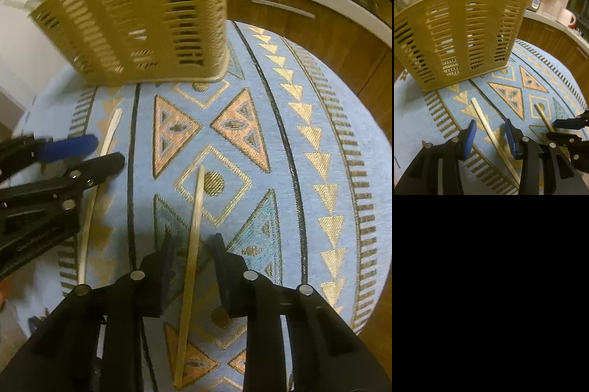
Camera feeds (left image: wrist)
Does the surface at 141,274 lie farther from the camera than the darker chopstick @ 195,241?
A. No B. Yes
A. No

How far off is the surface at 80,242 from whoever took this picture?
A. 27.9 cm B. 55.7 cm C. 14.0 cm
C. 14.0 cm

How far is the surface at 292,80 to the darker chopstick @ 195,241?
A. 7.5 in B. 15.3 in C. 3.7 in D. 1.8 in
A. 7.5 in

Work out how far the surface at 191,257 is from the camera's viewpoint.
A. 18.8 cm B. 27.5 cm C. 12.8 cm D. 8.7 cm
C. 12.8 cm

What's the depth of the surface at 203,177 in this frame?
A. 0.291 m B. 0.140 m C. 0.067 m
B. 0.140 m

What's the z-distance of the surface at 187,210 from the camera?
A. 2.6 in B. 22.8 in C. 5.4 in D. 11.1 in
C. 5.4 in

